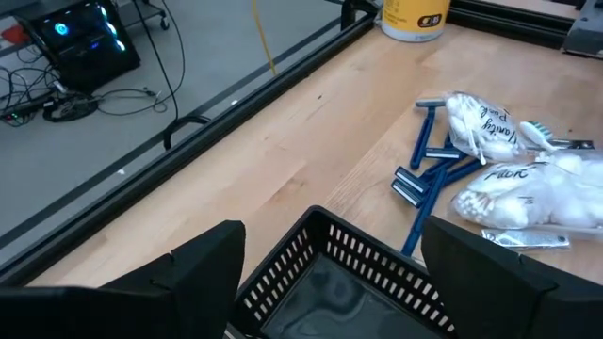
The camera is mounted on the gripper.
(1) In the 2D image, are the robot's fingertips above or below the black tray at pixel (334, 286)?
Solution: Above
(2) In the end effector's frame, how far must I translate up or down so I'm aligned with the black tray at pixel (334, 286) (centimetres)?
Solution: down 12
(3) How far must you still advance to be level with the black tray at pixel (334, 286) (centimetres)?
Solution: 11
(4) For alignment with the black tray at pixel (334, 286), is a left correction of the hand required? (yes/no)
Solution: No
